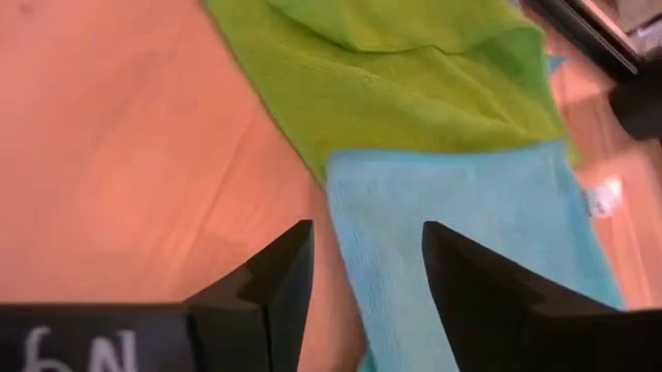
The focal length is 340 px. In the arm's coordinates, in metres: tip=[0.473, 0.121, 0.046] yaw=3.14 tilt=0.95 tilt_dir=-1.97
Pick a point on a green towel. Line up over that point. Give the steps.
Green towel: at (392, 93)
Spot straight below the gripper: (306, 274)
Error right in the image ~ 0.048 m
Error up in the image ~ 0.115 m
Image right, in the arm's axes = (cos(yaw), sin(yaw)) = (cos(3.14), sin(3.14)) = (-1.000, 0.002)
Image up, in the arm's axes = (-sin(yaw), cos(yaw)) = (-0.002, -1.000)
Move = error right * image right + error up * image up = 0.048 * (-1.000, 0.002) + 0.115 * (-0.002, -1.000) = (-0.048, -0.115) m
Goal = tip + move = (0.473, 0.121) + (-0.048, -0.115) = (0.425, 0.006) m
Length of the move = sqrt((-0.048)**2 + (-0.115)**2) = 0.125 m
Lined up to begin with (within 0.02 m)? 0.125 >= 0.02, so no
